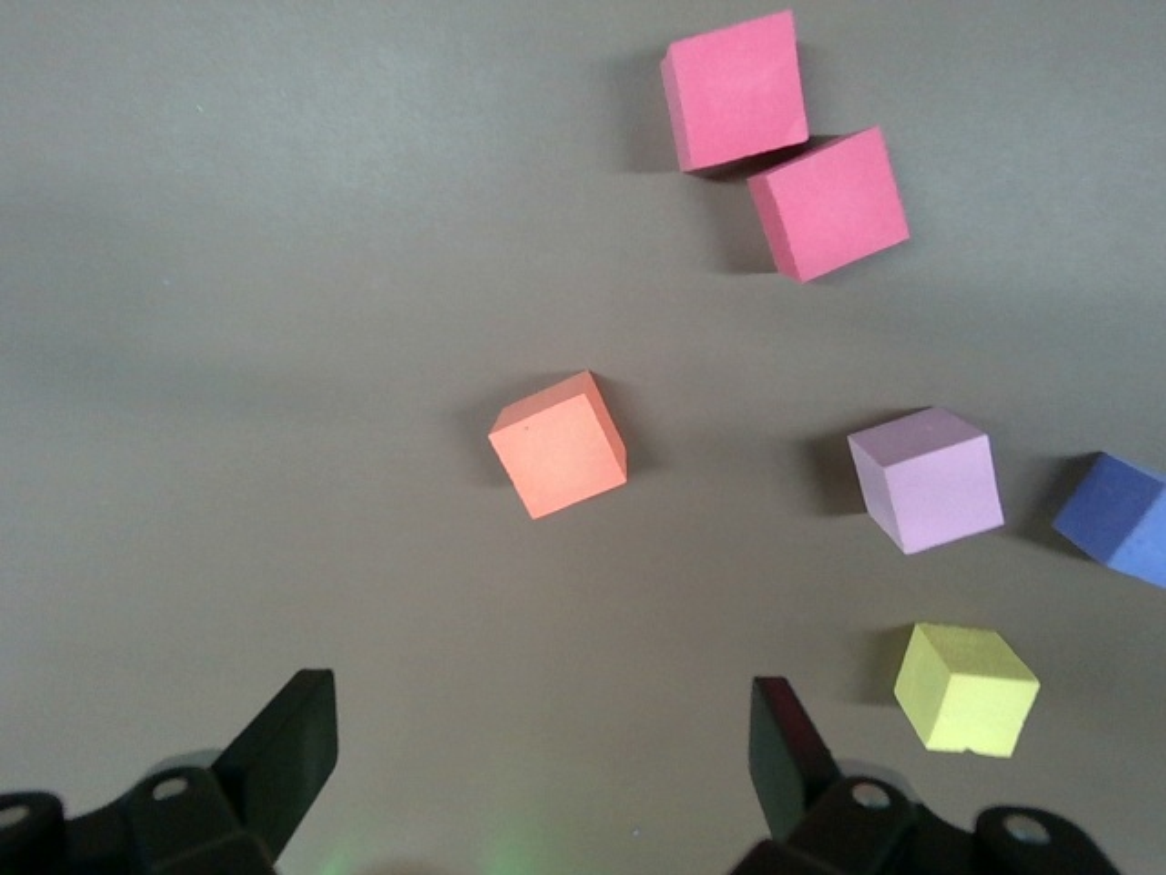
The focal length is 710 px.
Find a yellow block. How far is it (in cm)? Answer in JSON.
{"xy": [966, 691], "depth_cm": 46.0}
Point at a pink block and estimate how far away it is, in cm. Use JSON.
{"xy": [828, 205], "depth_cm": 36.2}
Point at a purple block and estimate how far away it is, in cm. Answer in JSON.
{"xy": [924, 463], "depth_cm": 40.4}
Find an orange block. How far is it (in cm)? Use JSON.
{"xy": [556, 442], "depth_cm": 40.8}
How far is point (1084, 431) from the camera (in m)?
0.461
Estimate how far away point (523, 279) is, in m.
0.438
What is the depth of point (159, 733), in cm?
56.2
